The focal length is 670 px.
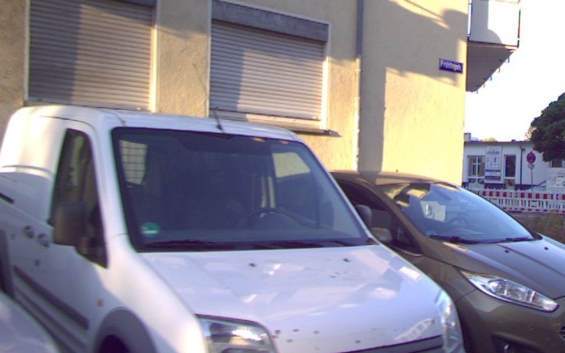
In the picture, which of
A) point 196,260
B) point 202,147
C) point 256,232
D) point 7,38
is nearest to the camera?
point 196,260

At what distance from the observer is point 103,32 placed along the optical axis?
8.61 meters

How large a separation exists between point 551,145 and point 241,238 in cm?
3563

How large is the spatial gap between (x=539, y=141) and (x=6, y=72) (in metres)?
34.6

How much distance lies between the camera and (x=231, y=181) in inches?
203

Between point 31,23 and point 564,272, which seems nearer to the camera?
point 564,272

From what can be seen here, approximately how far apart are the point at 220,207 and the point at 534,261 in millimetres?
2317

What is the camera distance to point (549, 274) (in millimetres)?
4284

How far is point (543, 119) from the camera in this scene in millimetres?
36380

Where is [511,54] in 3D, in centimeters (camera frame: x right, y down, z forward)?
(494, -254, 1389)

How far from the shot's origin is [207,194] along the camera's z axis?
16.3 ft

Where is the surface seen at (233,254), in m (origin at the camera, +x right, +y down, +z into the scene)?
(-0.23, 0.37, 3.34)

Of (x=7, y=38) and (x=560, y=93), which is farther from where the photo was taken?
(x=560, y=93)

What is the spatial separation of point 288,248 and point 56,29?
582 centimetres

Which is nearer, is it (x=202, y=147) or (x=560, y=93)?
(x=202, y=147)

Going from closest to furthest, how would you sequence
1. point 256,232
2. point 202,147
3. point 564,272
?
point 256,232 → point 202,147 → point 564,272

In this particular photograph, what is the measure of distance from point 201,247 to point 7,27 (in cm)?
568

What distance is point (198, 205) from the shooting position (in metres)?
4.96

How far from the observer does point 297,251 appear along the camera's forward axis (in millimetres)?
3529

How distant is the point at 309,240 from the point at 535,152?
34424mm

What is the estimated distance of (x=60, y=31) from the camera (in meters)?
8.36

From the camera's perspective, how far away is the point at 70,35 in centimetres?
842

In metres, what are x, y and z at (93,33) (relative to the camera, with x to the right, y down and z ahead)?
(-2.25, -1.67, 8.56)
